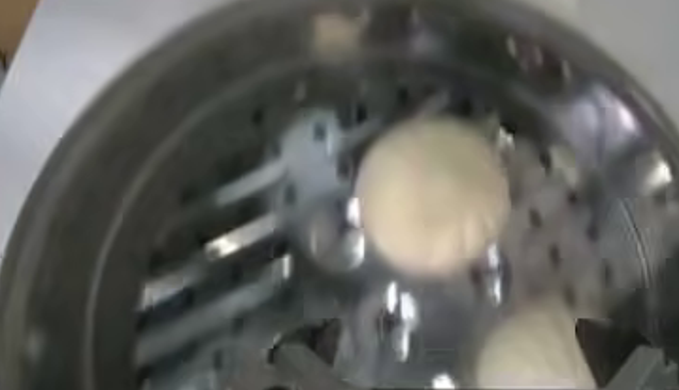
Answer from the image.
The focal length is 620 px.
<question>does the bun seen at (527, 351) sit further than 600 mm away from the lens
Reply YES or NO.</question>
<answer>NO</answer>
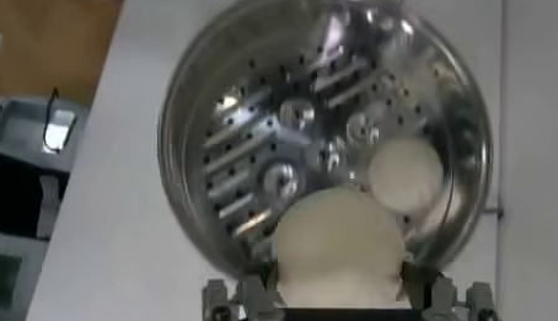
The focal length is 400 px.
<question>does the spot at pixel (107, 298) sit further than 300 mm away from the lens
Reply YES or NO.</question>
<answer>YES</answer>
